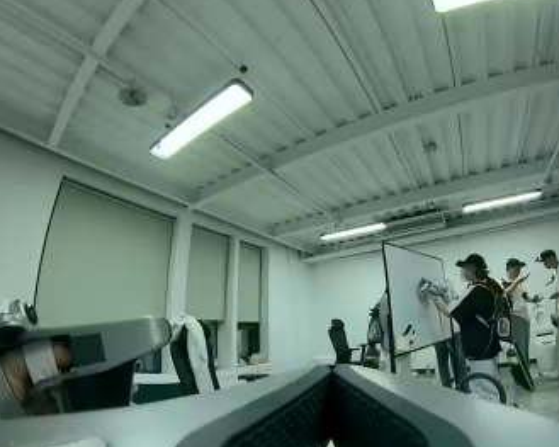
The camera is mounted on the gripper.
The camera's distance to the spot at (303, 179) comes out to 3.2 m.
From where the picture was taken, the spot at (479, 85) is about 1.5 m away.
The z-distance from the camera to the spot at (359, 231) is 4.0 m.
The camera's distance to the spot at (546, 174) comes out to 2.1 m.
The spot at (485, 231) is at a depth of 3.5 m.
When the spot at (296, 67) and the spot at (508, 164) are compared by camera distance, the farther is the spot at (508, 164).
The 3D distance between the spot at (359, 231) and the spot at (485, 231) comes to 2.2 m.
